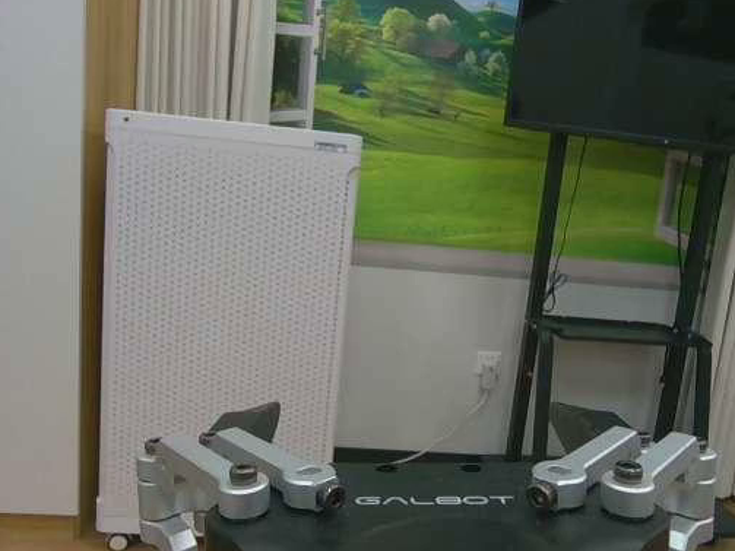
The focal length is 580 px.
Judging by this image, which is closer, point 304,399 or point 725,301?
point 304,399

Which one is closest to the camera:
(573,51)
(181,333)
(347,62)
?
(181,333)

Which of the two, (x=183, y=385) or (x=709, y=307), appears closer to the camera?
(x=183, y=385)

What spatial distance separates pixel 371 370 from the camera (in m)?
1.946

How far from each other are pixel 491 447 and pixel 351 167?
3.972 ft

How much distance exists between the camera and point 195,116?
160.8cm

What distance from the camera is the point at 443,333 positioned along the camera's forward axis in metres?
1.937

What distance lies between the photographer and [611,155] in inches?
73.44

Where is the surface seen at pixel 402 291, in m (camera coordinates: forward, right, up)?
(1.907, 0.117, -0.054)

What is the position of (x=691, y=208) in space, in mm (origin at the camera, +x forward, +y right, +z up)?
(1907, 1100, 228)

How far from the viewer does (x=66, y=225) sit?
132.4 centimetres

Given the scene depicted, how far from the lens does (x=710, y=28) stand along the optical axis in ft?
5.138

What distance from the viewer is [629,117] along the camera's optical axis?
1.593 meters

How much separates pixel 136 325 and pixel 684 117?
1.567 metres

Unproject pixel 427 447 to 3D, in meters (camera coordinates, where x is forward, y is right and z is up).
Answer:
(2.000, 0.210, -0.604)

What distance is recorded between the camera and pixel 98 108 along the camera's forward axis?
4.509ft

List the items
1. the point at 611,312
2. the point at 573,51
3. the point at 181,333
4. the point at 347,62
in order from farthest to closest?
the point at 611,312 → the point at 347,62 → the point at 573,51 → the point at 181,333

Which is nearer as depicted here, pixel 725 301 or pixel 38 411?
pixel 38 411

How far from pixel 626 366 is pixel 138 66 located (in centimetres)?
182.4

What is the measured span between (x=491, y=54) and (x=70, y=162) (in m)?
1.244

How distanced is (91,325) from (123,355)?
0.427 ft

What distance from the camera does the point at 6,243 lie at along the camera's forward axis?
132.5cm

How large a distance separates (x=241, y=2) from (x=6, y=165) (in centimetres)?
75.0
